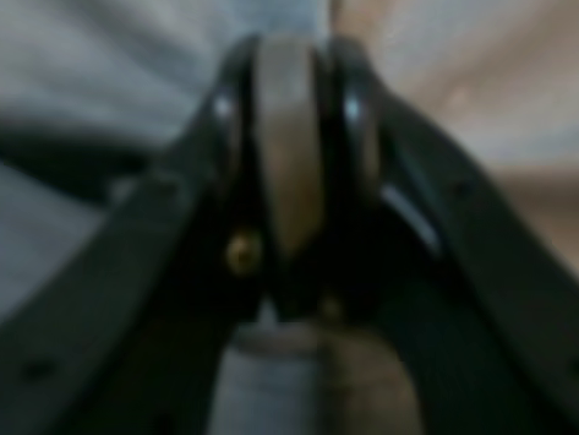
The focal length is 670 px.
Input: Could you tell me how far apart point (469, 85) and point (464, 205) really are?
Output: Roughly 7.7 cm in a straight line.
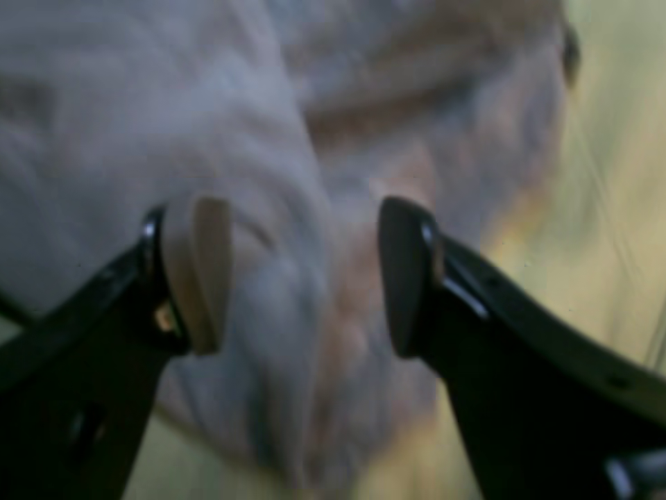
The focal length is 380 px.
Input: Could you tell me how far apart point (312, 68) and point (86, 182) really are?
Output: Roughly 14.4 cm in a straight line.
